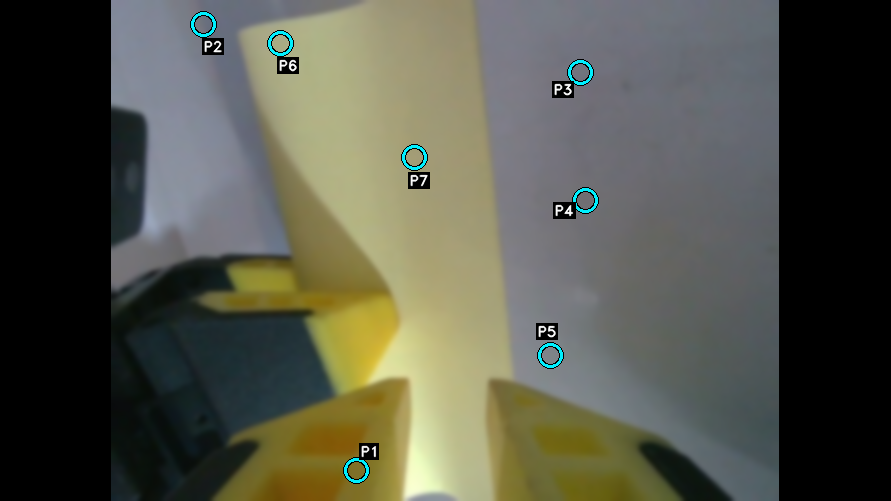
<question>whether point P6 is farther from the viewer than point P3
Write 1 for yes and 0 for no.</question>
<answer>1</answer>
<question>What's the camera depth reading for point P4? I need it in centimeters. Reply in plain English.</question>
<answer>Close to 8.7cm.</answer>
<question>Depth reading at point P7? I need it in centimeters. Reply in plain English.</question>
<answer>I'd say 12.4cm.</answer>
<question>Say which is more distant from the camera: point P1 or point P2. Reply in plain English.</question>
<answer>Farther: point P2</answer>
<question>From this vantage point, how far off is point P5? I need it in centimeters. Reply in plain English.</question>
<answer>The camera is 11.0cm from point P5.</answer>
